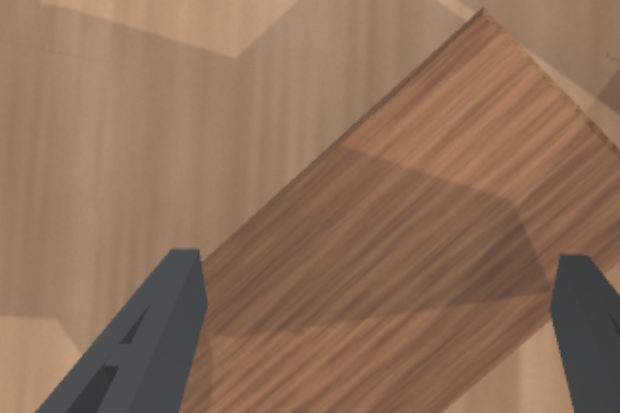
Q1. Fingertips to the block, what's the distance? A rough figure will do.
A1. 1 centimeter

